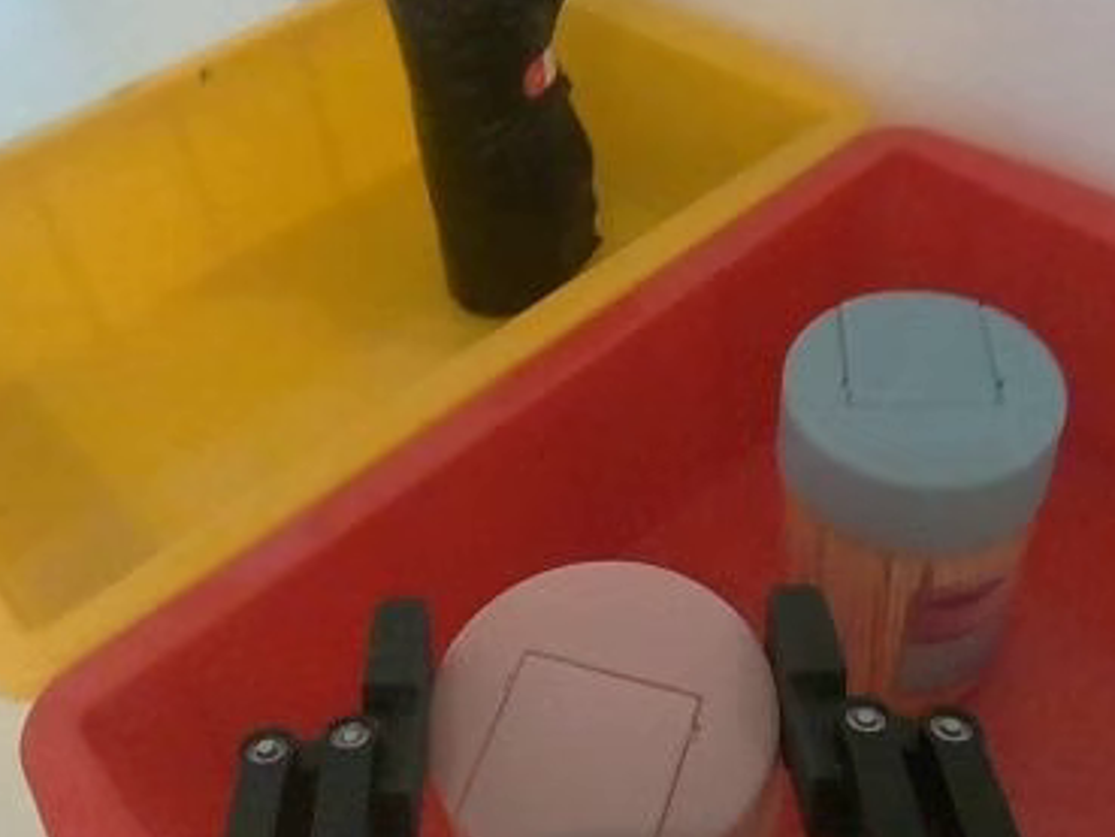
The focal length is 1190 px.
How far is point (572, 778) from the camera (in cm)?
16.2
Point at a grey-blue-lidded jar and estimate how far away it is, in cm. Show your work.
Position in the image: (923, 406)
Opposite edges: (776, 461), (1031, 525)
Size in pixels = √((1031 - 776)² + (525 - 461)²) = 263 px
Actual size ≈ 4.5 cm
Distance from the camera = focal length · actual size / size in pixels = 1190 · 4.5 / 263 = 20.4 cm
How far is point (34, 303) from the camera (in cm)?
35.5
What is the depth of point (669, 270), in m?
0.262
